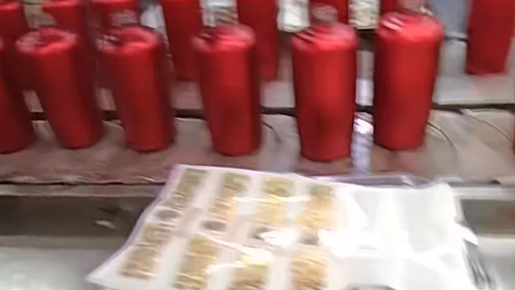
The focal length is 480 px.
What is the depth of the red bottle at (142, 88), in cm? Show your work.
Opposite edges: (129, 25), (150, 151)
Real size ≈ 17.6 cm
Size in pixels = sqrt((150 - 129)^2 + (151 - 25)^2) = 128 px
Distance = focal length * real size / size in pixels = 480 * 17.6 / 128 = 66.0 cm
